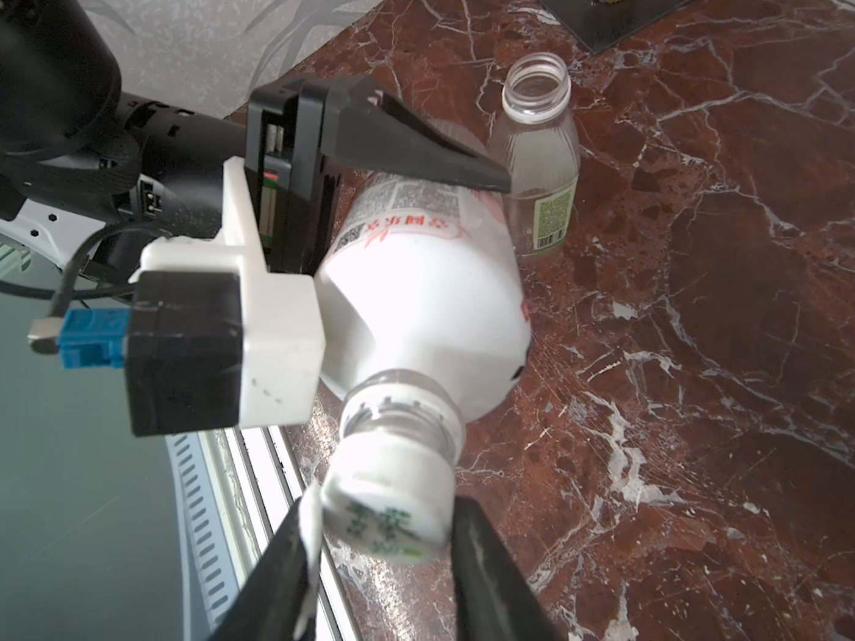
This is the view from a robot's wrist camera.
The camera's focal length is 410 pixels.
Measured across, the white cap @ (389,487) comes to 27 millimeters.
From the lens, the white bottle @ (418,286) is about 115 millimeters away.
